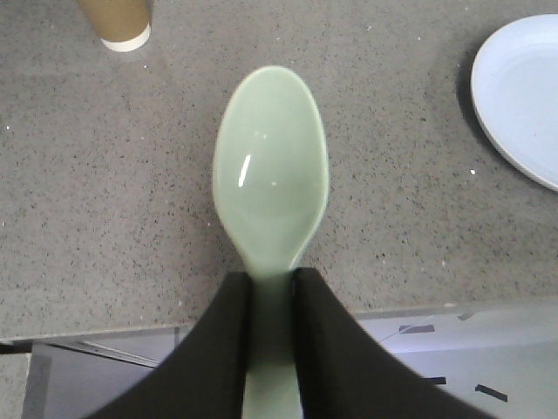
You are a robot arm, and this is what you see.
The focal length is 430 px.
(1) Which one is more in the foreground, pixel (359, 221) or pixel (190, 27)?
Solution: pixel (359, 221)
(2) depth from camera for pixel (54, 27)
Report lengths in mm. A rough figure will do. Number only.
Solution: 520
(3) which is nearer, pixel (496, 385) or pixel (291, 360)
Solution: pixel (291, 360)
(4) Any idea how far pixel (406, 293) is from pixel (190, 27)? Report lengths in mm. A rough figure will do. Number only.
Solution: 379
